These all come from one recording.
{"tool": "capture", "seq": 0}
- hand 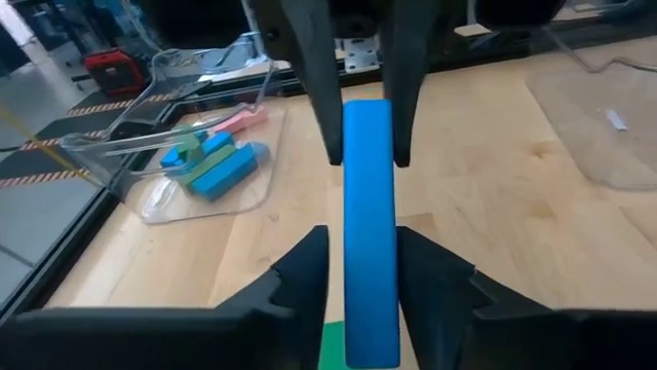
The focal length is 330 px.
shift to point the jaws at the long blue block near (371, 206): Right by 0.1 in, then up by 0.7 in.
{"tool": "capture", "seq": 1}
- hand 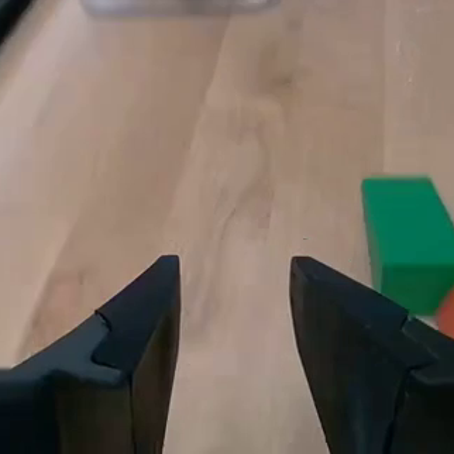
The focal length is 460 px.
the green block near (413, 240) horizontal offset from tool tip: Right by 2.8 in.
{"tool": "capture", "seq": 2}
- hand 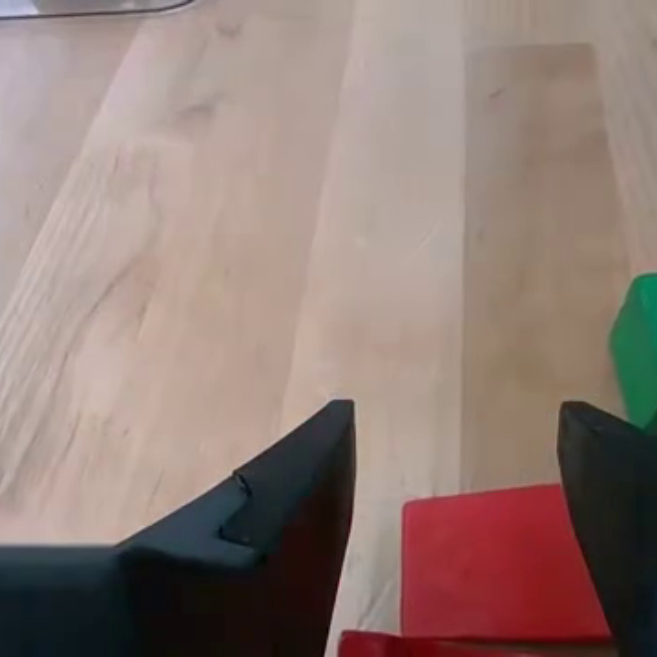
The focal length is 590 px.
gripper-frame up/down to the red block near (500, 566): Down by 1.2 in.
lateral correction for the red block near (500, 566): Right by 0.4 in.
